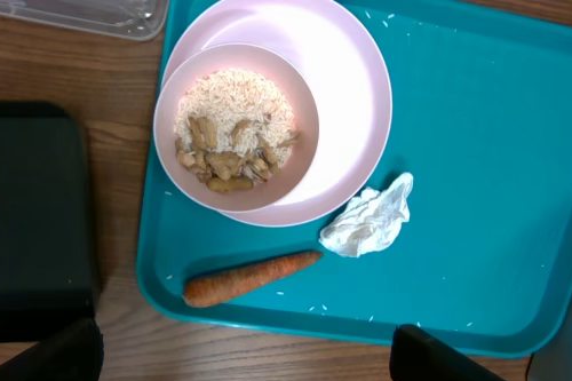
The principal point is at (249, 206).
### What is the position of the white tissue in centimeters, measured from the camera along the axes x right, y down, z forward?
(10.3, 1.2, 32.1)

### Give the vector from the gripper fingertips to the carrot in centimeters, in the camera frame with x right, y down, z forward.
(0.2, 2.8, 22.7)

